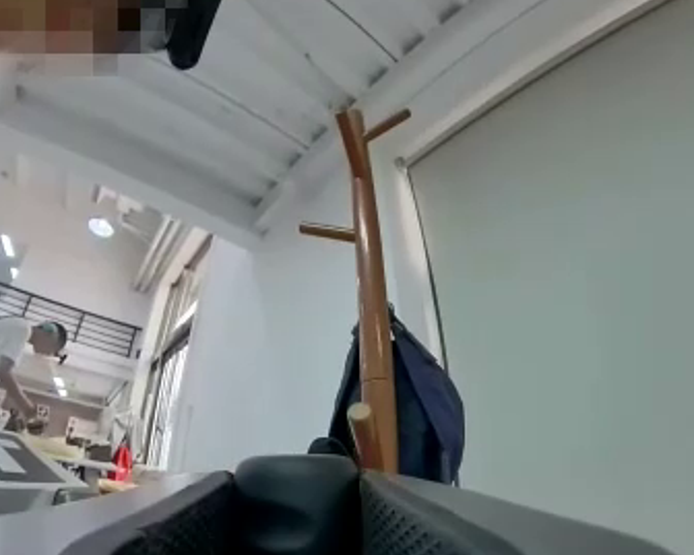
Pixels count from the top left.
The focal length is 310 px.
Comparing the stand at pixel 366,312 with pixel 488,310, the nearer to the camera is the stand at pixel 366,312.
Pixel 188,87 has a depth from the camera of one hundred fifty-nine centimetres.
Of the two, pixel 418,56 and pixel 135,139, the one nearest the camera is pixel 418,56.
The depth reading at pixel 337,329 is one hundred forty-three centimetres.
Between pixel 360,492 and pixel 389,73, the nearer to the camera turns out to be pixel 360,492.
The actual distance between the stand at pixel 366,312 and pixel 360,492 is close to twenty-four centimetres.
